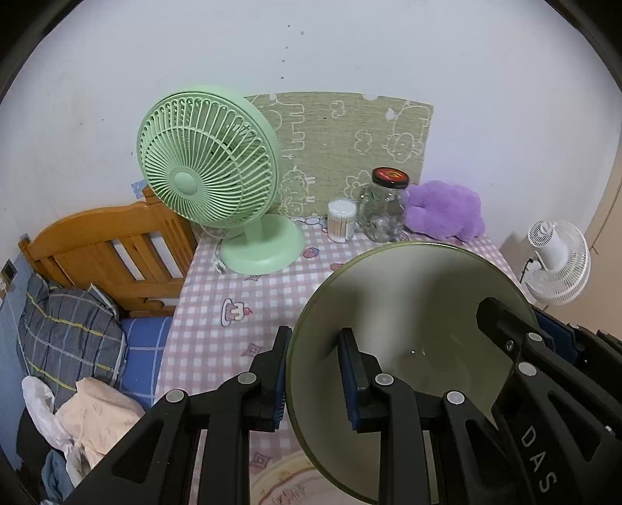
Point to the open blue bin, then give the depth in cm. I can't answer that: there isn't an open blue bin in the photo.
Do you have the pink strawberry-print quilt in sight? No.
